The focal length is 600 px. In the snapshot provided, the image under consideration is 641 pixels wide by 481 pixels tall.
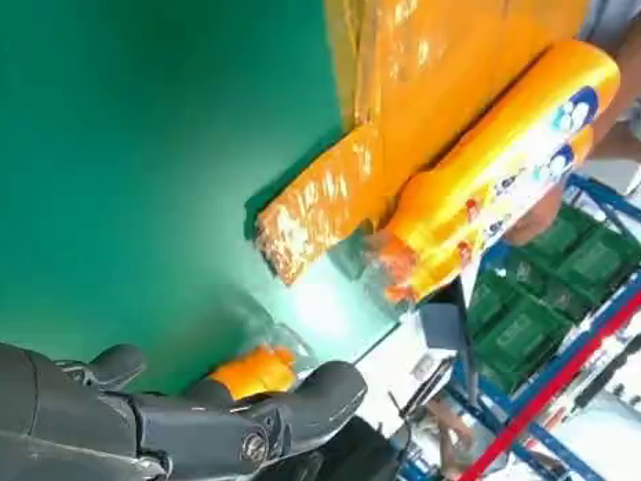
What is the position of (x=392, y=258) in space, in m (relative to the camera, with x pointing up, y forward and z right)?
(-0.017, 0.590, 0.065)

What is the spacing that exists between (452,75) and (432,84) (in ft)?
0.088

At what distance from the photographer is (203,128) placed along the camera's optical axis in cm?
36.5

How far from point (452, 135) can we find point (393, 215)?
0.098 metres

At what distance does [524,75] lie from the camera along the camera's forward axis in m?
0.646

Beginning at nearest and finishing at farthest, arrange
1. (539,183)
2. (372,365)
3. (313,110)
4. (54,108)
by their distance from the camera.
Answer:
(54,108), (313,110), (539,183), (372,365)

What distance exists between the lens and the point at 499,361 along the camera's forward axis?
2.785m

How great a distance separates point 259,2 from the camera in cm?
33.5

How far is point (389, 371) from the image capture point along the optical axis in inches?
40.00

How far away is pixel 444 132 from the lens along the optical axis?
599 mm

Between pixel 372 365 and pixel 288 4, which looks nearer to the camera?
pixel 288 4

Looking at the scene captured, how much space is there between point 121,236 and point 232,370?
0.698 feet

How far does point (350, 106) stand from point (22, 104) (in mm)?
259

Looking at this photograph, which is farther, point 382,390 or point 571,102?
point 382,390

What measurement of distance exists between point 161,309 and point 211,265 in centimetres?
5.2

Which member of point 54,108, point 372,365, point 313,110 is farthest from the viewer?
point 372,365

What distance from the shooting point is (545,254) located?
315.3cm

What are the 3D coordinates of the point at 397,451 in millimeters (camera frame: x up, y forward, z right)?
(-347, 1011, 122)

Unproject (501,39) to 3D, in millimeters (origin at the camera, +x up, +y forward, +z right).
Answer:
(179, 564, 157)

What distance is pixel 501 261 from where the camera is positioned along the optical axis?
3199mm

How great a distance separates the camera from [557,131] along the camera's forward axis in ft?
1.972

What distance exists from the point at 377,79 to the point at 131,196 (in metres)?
0.212

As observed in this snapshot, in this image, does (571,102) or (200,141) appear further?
(571,102)
